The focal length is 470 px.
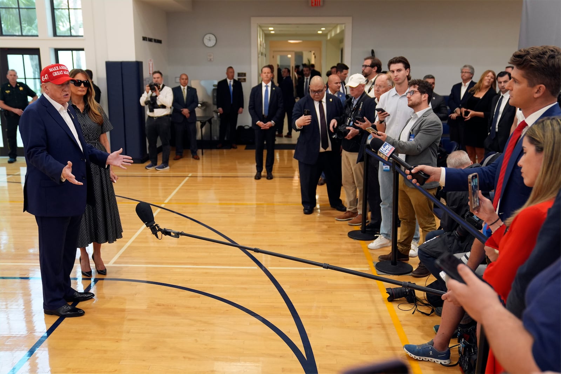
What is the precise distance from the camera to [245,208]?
679cm

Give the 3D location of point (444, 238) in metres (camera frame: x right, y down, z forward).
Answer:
(1.27, 0.40, 3.67)

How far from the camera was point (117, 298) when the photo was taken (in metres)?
4.08

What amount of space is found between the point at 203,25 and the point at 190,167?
4330 millimetres

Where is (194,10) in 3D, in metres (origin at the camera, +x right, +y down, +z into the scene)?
(-2.14, -4.40, 11.77)

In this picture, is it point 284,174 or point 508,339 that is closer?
point 508,339

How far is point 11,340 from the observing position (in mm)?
3412

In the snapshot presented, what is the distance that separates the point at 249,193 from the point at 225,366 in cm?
464

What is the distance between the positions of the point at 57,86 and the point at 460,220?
2917 millimetres

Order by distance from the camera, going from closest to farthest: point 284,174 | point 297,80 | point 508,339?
point 508,339, point 284,174, point 297,80

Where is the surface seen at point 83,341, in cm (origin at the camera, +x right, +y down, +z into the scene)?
(-142, 112, 340)

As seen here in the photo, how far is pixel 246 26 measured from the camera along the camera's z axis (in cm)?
1195

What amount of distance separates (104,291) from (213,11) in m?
9.31

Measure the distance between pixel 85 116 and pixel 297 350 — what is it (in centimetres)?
274

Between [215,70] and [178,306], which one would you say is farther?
[215,70]

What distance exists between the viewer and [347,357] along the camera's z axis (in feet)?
10.6

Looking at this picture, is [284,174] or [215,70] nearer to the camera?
[284,174]

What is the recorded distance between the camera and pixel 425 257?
3.71 m

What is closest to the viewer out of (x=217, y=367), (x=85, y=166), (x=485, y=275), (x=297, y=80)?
(x=485, y=275)

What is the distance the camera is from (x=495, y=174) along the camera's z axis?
8.91 ft

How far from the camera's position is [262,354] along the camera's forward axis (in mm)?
3258

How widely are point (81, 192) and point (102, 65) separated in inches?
268

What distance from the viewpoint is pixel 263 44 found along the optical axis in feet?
47.6
